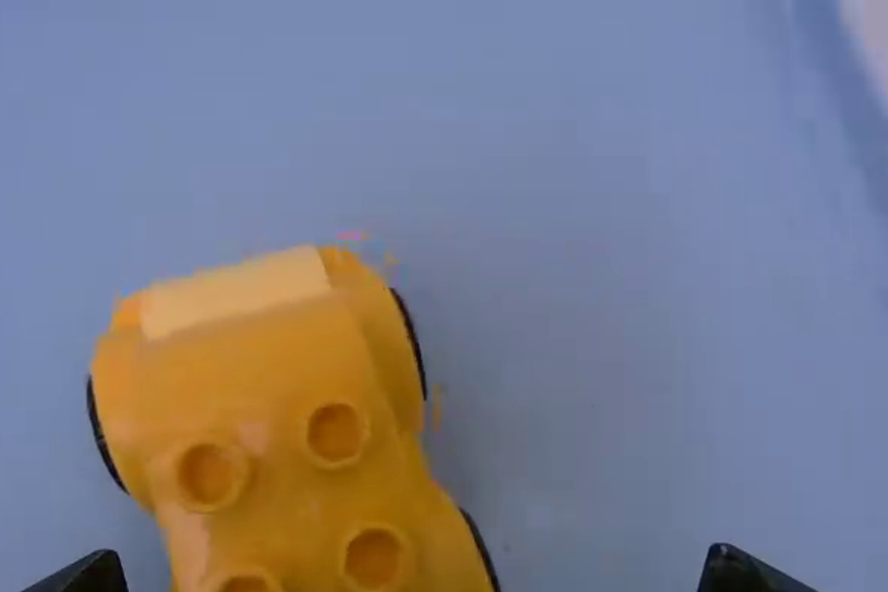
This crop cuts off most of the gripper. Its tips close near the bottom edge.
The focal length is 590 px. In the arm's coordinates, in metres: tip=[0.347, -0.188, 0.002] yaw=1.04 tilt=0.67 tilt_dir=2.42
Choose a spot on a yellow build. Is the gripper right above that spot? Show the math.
Yellow build: at (256, 385)
Where the gripper would land: (414, 582)
Error right in the picture: about -0.024 m
Error up in the picture: about 0.030 m
Picture right, in the arm's axes = (cos(yaw), sin(yaw)) = (cos(1.04), sin(1.04)) = (0.506, 0.862)
Picture up, in the arm's axes = (-sin(yaw), cos(yaw)) = (-0.862, 0.506)
Move = error right * picture right + error up * picture up = -0.024 * (0.506, 0.862) + 0.030 * (-0.862, 0.506) = (-0.038, -0.006) m
Goal = tip + move = (0.347, -0.188) + (-0.038, -0.006) = (0.309, -0.194) m
Distance to move = sqrt((-0.038)^2 + (-0.006)^2) = 0.038 m
Lined up (within 0.02 m)? 0.038 >= 0.02, so no
